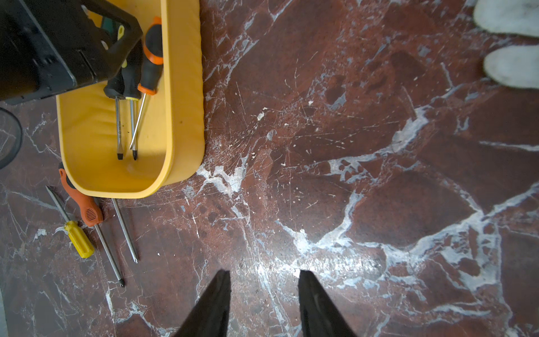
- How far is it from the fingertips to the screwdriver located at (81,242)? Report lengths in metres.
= 0.358
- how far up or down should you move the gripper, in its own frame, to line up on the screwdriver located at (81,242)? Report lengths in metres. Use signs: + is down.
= 0.143
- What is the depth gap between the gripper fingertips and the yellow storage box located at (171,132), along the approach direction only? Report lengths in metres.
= 0.093
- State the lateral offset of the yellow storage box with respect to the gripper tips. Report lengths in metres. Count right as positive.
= -0.078
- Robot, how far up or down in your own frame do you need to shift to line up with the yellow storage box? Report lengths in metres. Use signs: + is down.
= -0.043
